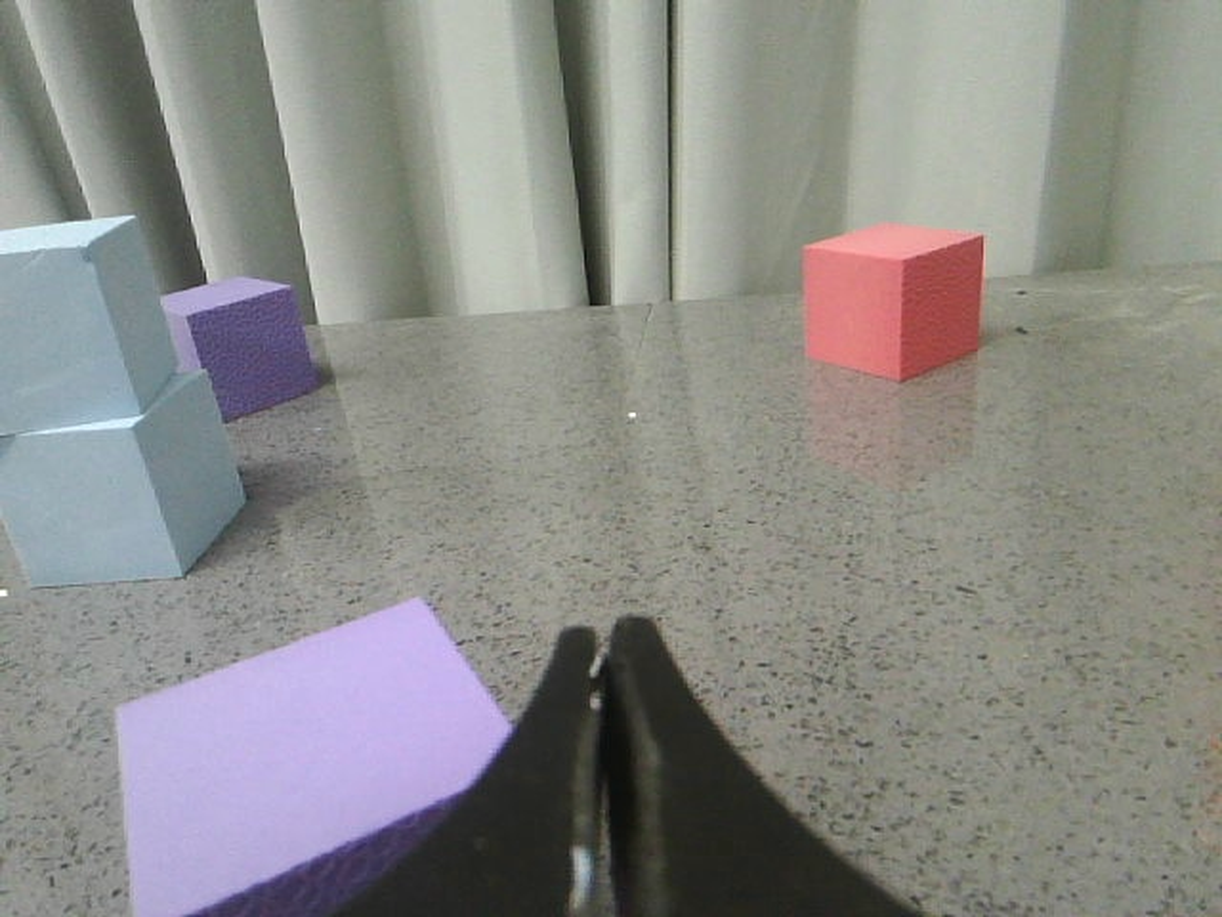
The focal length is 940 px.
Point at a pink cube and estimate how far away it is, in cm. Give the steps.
Position in the image: (892, 291)
Edge pixels: (806, 301), (980, 301)
Apparent size = 980 - 806 = 174 px
True size ≈ 8.3 cm
Distance = focal length × true size / apparent size = 940 × 8.3 / 174 = 44.8 cm
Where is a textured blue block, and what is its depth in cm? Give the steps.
Position in the image: (107, 501)
Edge pixels: (95, 423), (152, 578)
Apparent size = √((152 - 95)² + (578 - 423)²) = 165 px
True size ≈ 6.1 cm
Distance = focal length × true size / apparent size = 940 × 6.1 / 165 = 34.8 cm
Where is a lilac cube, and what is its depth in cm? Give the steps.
Position in the image: (235, 329)
Edge pixels: (223, 281), (259, 410)
Apparent size = √((259 - 223)² + (410 - 281)²) = 134 px
True size ≈ 7.6 cm
Distance = focal length × true size / apparent size = 940 × 7.6 / 134 = 53.3 cm
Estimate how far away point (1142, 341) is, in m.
0.468
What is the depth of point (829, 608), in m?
0.286
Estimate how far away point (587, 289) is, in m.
0.650
